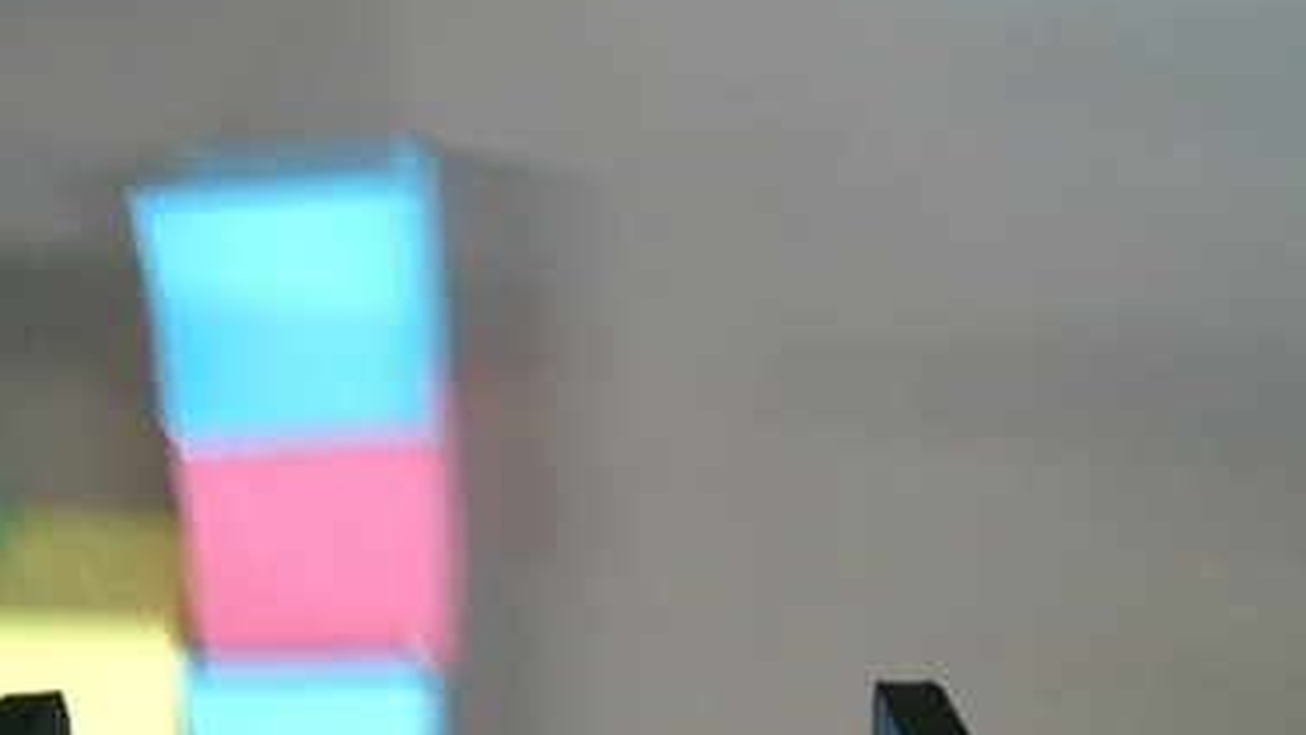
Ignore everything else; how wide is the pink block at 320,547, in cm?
That'd be about 6.4 centimeters.

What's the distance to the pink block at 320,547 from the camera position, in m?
0.322 meters.

